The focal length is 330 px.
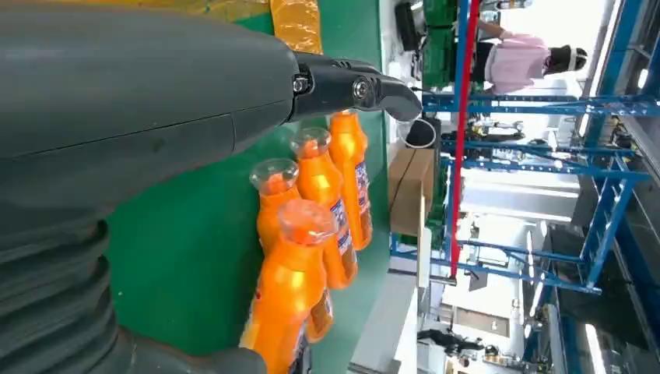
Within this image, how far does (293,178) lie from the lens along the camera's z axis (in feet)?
1.319

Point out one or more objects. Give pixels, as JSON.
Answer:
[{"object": "held bottle", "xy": [292, 296]}]
